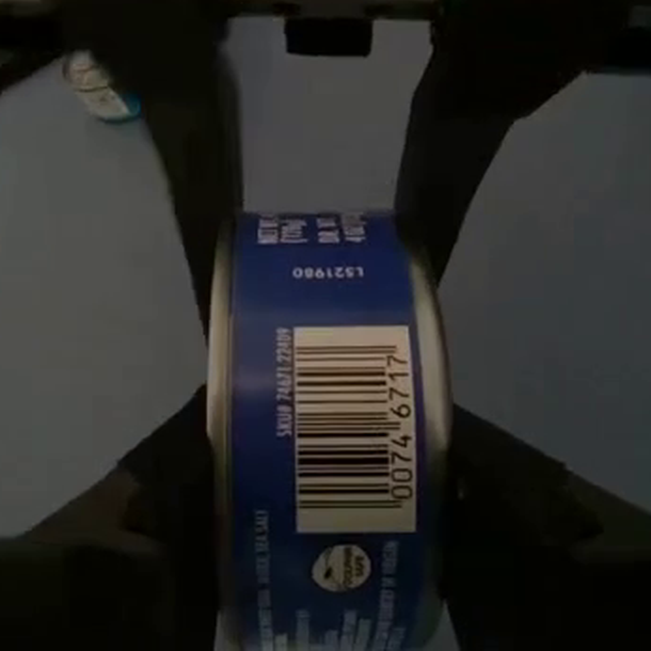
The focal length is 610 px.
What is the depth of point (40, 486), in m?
0.294
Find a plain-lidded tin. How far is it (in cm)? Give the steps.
Position in the image: (330, 412)
Endpoints: (209, 431), (448, 431)
Apparent span = 448 − 209 = 239 px
Real span ≈ 3.3 cm
Distance = focal length × real span ÷ apparent span = 610 × 3.3 ÷ 239 = 8.4 cm
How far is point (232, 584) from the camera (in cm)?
8.5
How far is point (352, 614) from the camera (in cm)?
8.8
